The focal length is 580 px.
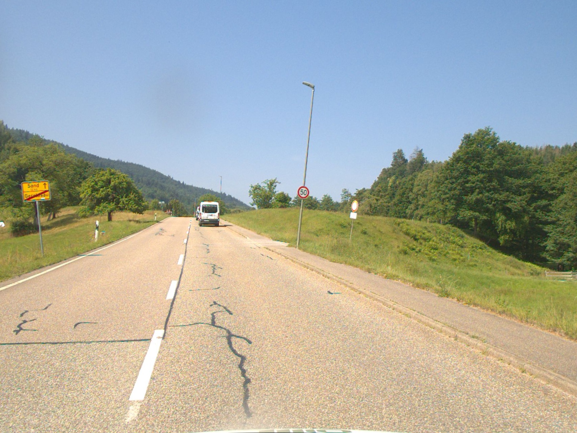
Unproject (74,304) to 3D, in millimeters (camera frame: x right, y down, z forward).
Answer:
(-3734, 1454, 10059)

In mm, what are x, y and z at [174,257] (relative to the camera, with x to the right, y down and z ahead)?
(-4017, 1366, 20404)

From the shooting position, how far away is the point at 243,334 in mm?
7603

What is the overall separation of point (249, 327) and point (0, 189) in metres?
76.6

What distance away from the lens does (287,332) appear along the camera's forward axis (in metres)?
7.76

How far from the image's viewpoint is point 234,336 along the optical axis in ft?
24.3

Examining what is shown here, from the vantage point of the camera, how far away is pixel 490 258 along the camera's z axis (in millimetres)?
79483

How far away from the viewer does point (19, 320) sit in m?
8.47

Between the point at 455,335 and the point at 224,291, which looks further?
the point at 224,291

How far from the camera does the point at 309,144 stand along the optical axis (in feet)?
92.8

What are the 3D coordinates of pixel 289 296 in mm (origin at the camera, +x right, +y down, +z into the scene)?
(22, 1464, 11270)

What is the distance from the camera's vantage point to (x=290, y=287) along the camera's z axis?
12.5 meters

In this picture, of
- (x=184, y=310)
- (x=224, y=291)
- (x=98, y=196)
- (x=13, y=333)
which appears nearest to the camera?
(x=13, y=333)

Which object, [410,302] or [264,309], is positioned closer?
[264,309]

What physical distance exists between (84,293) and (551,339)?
8.34m

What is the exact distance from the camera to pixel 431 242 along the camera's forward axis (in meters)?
68.5

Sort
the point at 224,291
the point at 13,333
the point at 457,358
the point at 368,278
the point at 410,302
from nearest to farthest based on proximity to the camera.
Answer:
the point at 457,358 < the point at 13,333 < the point at 410,302 < the point at 224,291 < the point at 368,278

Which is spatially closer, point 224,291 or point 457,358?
point 457,358

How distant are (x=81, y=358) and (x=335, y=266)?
1192 cm

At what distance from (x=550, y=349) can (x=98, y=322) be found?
19.7 ft

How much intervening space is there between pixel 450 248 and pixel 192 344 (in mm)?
71506

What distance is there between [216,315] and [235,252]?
15357mm

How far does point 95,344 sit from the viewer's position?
6.91m
